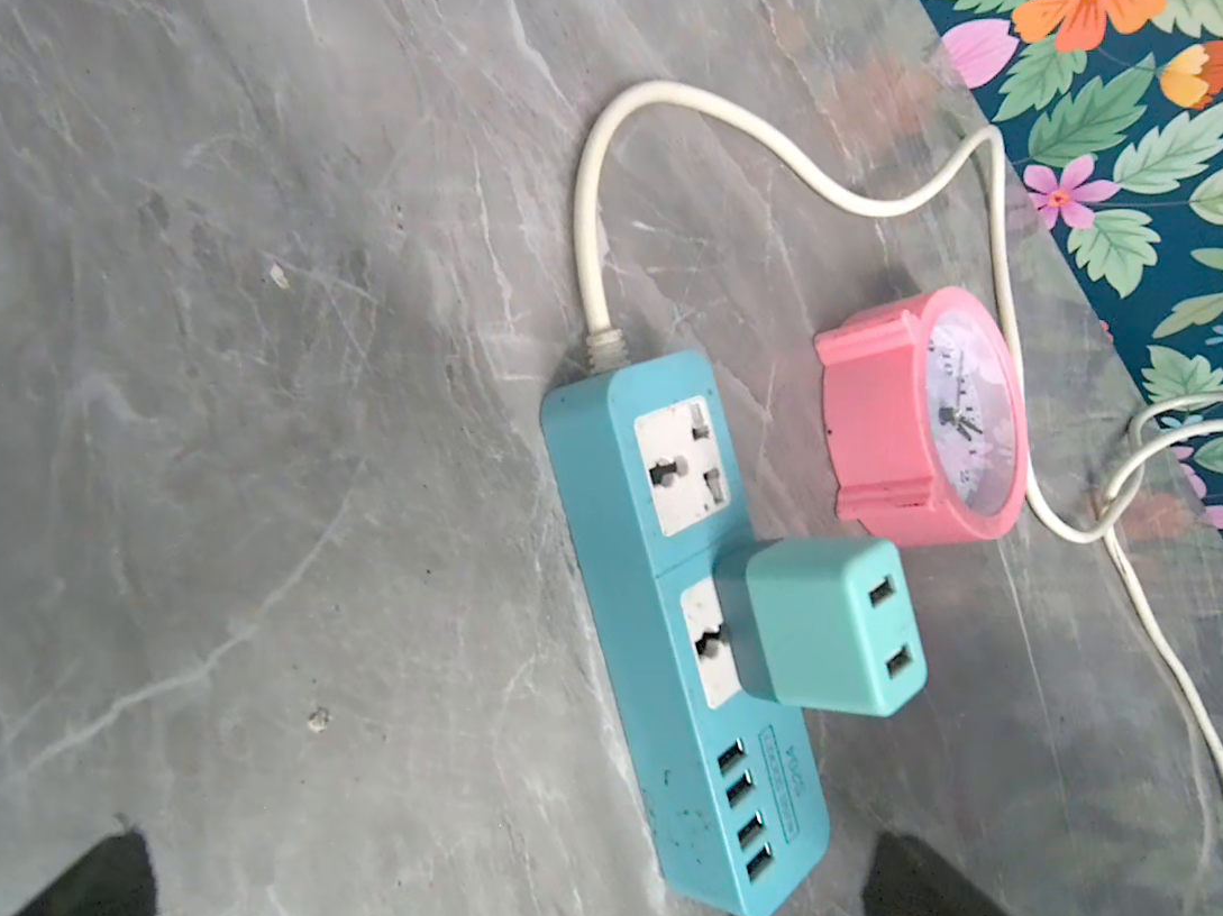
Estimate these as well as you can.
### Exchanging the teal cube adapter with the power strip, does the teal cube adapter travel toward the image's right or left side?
left

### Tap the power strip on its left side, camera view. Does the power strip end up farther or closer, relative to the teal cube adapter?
closer

